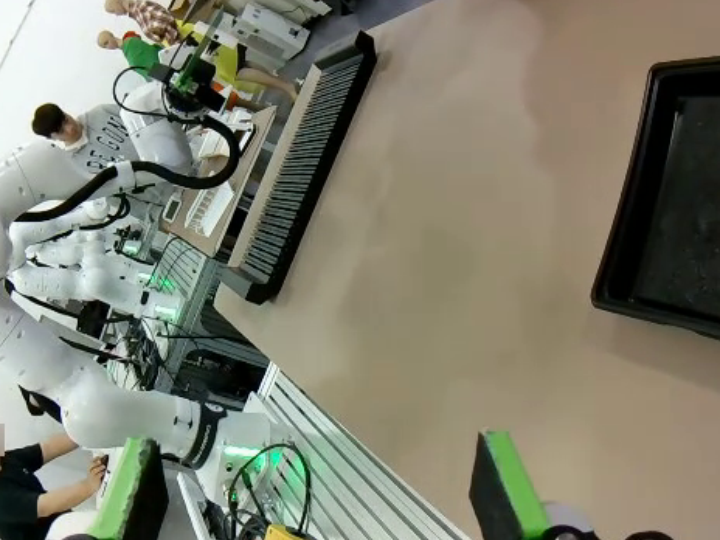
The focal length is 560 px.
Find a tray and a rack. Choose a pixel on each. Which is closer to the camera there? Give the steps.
Tray: pixel (702, 207), depth ≈ 29.0 cm
Rack: pixel (306, 160), depth ≈ 91.6 cm
Comparison: 29.0 < 91.6
Closer: tray
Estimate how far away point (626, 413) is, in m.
0.305
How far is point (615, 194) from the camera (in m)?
0.368
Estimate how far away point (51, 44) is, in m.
4.353
